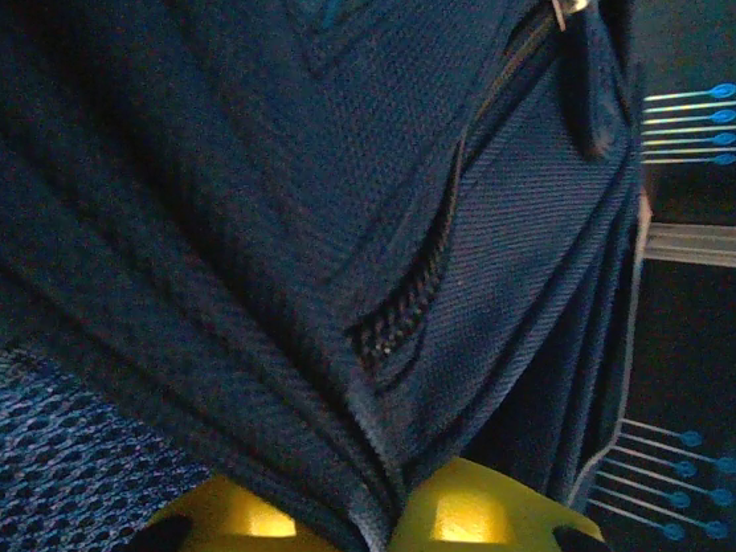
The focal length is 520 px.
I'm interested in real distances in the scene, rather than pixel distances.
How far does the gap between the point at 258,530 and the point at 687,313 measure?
75.9 centimetres

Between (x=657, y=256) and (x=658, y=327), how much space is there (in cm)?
10.0

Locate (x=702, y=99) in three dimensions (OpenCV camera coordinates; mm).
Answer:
(314, -165, 481)

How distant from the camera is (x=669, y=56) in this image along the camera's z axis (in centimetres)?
44.7

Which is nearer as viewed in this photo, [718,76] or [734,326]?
[718,76]

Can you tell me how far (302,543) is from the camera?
0.197 ft

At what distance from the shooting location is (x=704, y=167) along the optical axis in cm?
57.2

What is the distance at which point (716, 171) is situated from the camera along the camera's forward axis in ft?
1.87

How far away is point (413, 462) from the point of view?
0.262 feet

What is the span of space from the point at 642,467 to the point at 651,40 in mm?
498

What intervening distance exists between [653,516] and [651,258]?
0.34 metres

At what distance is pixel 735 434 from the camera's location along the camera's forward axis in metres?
0.60

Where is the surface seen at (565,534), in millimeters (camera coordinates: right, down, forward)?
(23, 30, 60)

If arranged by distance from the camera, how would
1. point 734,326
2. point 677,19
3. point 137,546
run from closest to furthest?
1. point 137,546
2. point 677,19
3. point 734,326

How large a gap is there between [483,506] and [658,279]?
0.76 meters

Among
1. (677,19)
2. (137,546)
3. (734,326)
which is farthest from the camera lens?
(734,326)

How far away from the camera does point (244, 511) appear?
0.220ft

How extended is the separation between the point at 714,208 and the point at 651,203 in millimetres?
70

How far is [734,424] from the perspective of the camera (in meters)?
0.61

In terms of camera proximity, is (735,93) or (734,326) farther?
(734,326)

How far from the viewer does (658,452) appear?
0.64 meters

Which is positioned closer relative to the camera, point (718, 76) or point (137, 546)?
point (137, 546)

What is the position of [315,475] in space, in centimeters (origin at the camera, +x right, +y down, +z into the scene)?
(-0.7, 2.5, 6.5)
